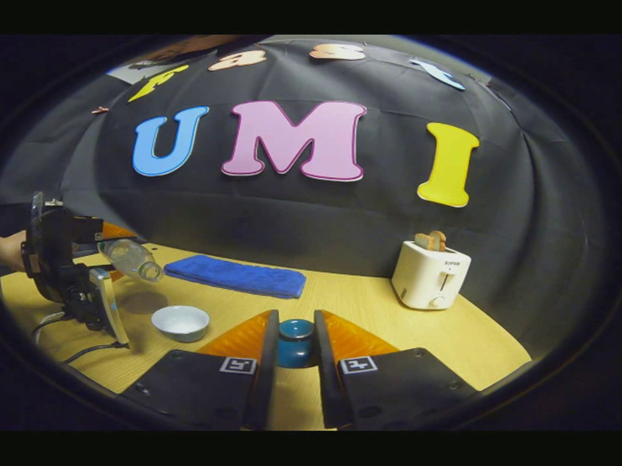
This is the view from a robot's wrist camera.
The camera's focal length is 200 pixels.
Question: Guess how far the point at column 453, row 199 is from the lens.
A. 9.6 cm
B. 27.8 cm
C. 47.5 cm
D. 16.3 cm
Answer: C. 47.5 cm

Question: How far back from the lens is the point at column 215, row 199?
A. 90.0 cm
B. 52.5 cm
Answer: B. 52.5 cm

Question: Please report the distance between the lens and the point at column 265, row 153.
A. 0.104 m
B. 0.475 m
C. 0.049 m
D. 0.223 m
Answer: B. 0.475 m

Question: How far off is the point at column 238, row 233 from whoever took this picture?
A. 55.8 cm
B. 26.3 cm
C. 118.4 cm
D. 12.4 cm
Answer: A. 55.8 cm

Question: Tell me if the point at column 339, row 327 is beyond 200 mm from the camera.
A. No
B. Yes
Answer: A. No

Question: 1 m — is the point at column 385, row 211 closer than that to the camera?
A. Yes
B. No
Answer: A. Yes

